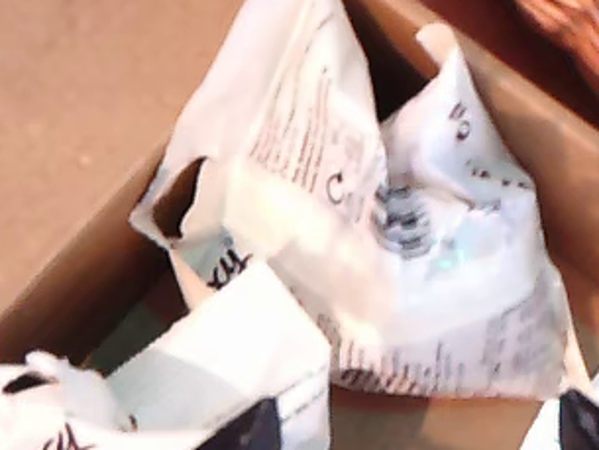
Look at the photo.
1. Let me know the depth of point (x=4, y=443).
~17.4 cm.
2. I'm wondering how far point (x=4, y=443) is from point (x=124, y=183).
~5.5 cm.
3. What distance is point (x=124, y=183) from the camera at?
~19.0 cm.
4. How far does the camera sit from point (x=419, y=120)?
~18.6 cm.
